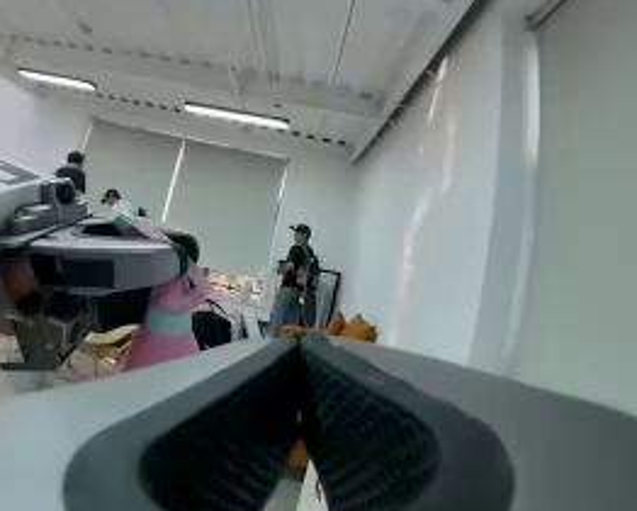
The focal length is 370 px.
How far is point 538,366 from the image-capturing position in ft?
4.09

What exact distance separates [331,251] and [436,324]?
2469mm

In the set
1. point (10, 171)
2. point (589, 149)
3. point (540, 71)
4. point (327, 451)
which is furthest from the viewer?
point (540, 71)

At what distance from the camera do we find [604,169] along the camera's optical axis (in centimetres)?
98.5

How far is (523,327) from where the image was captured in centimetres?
137.2

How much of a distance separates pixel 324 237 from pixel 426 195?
209.5cm

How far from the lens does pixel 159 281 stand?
230 millimetres

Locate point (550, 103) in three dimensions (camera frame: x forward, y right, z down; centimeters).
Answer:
(126.9, 96.2, -57.0)

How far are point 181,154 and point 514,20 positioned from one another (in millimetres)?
3682

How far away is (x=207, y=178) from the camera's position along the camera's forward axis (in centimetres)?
408.0

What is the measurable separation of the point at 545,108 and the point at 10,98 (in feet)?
18.50

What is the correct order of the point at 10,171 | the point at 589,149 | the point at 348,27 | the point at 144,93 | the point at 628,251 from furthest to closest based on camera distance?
1. the point at 144,93
2. the point at 348,27
3. the point at 589,149
4. the point at 628,251
5. the point at 10,171

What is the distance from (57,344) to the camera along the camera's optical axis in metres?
0.23

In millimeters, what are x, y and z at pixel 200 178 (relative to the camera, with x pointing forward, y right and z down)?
(4074, -1371, -848)

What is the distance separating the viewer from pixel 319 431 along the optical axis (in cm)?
11.1

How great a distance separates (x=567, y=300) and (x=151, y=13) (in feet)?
9.99

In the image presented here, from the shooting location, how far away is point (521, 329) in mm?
1383

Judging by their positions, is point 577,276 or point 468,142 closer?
point 577,276

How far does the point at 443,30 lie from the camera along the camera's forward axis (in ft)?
5.78

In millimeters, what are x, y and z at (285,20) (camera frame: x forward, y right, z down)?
(2116, -220, -1557)

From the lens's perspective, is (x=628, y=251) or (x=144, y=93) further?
(x=144, y=93)

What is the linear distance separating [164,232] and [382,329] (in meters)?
2.52

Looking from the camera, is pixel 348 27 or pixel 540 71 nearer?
pixel 540 71
